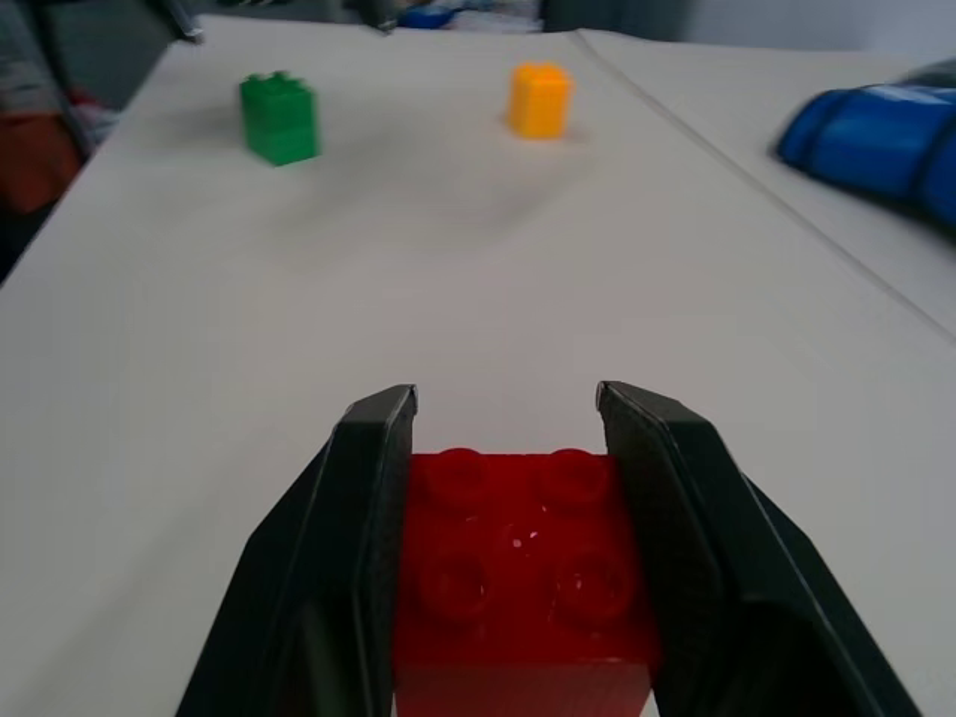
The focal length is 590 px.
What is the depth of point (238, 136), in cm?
35.9
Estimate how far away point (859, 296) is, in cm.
28.9
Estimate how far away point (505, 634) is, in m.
0.069
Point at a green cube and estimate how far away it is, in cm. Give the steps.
Location: (280, 103)
Opposite edges: (275, 74), (286, 163)
Apparent size = sqrt((286 - 275)**2 + (163 - 74)**2) = 90 px
True size ~ 4.7 cm
Depth = focal length * true size / apparent size = 590 * 4.7 / 90 = 30.8 cm
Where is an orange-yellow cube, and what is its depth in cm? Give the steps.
Location: (542, 88)
Opposite edges: (511, 98), (568, 105)
Apparent size = sqrt((568 - 511)**2 + (105 - 98)**2) = 57 px
True size ~ 3.8 cm
Depth = focal length * true size / apparent size = 590 * 3.8 / 57 = 39.3 cm
